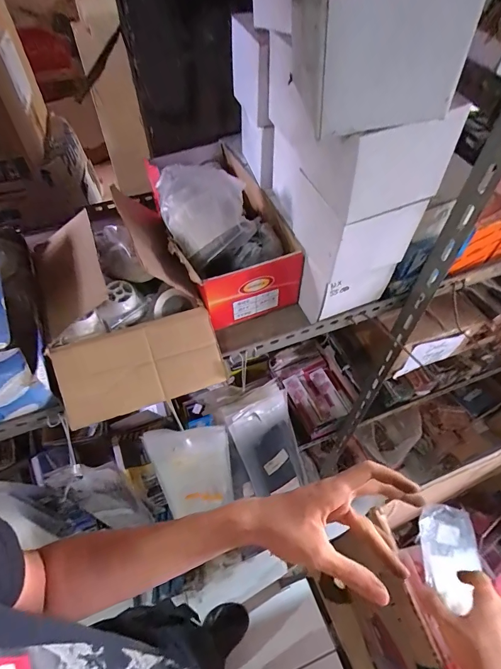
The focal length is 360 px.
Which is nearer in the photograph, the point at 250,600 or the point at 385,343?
the point at 385,343

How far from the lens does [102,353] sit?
473 mm

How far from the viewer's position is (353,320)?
1.864 feet

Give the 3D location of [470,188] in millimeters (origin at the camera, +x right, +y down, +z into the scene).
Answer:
(250, -166, 413)

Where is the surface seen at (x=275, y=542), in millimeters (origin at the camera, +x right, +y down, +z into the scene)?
(21, 179, 314)

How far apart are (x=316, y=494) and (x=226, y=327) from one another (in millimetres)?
291

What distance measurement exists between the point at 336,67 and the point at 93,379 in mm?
419

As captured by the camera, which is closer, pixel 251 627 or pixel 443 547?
pixel 443 547

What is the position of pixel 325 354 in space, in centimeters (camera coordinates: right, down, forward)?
(22.9, 6.3, 111.4)

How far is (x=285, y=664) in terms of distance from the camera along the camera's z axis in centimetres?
111.8

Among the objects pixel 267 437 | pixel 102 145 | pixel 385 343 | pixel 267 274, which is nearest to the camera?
pixel 267 274

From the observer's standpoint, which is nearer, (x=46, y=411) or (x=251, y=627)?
(x=46, y=411)

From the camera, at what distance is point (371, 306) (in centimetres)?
56.2

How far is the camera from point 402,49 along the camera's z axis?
264 mm

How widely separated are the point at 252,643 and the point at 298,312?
3.770ft

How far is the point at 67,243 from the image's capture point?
55.5 cm

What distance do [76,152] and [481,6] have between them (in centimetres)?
90.4

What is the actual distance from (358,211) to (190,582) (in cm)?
127.4

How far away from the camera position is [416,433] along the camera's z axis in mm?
1228

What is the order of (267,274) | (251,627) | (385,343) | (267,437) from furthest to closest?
1. (251,627)
2. (385,343)
3. (267,437)
4. (267,274)

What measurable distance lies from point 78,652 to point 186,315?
13.79 inches

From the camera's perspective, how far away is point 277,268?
0.500m

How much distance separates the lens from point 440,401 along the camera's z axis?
4.750ft
